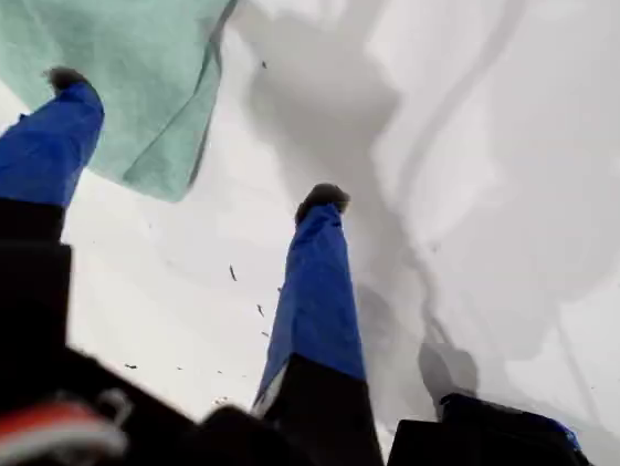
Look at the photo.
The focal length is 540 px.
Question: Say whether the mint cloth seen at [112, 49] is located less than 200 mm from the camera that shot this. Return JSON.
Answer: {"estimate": false}

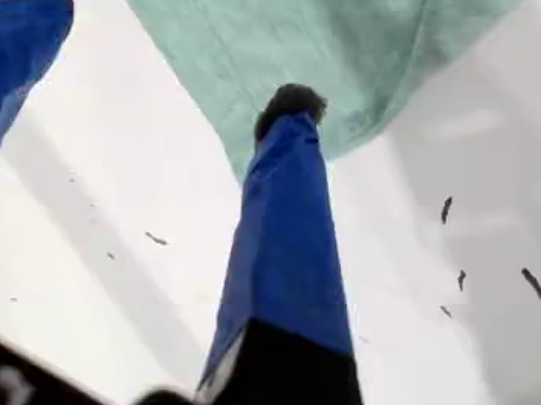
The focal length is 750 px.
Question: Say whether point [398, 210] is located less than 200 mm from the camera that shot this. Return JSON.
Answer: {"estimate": false}

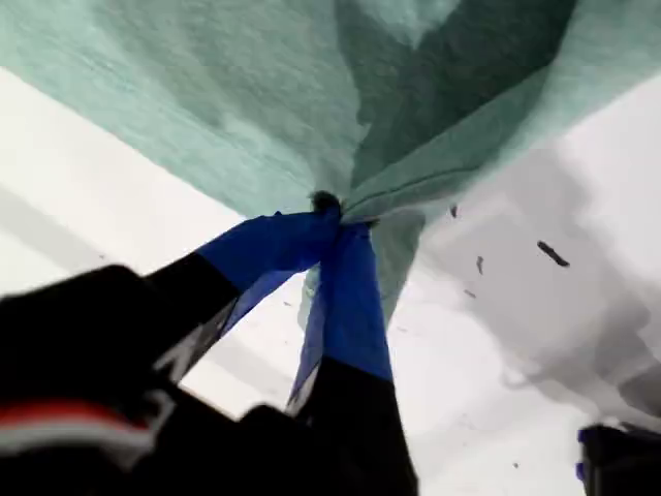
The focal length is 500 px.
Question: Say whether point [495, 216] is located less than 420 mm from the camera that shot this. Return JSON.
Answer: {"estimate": true}

